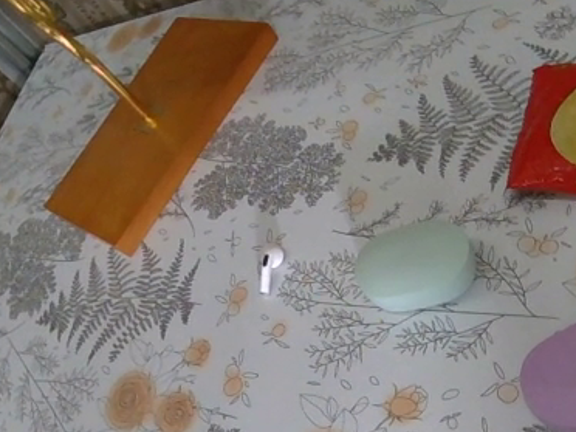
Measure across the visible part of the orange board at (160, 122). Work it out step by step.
True size ~ 21.2 cm
Opposite edges: (87, 231), (229, 20)
Size in pixels = sqrt((229 - 87)**2 + (231 - 20)**2) = 254 px
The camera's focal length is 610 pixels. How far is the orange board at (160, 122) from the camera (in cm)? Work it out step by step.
Depth = focal length * true size / size in pixels = 610 * 21.2 / 254 = 50.9 cm
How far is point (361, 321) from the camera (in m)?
0.331
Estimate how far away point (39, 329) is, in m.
0.481
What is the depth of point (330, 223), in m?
0.372
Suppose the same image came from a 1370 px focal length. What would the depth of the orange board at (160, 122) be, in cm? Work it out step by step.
Depth = focal length * true size / size in pixels = 1370 * 21.2 / 254 = 114.3 cm
